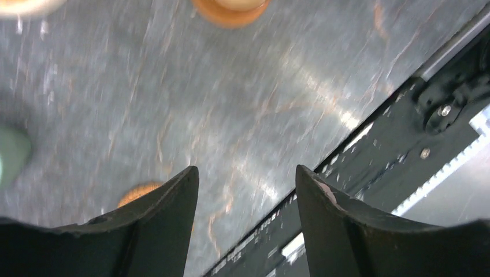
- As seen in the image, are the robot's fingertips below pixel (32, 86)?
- yes
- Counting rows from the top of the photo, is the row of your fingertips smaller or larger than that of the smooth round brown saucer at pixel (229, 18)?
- larger
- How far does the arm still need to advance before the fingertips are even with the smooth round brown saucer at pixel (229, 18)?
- 18.2 cm
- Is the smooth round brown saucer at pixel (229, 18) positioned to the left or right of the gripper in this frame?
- left
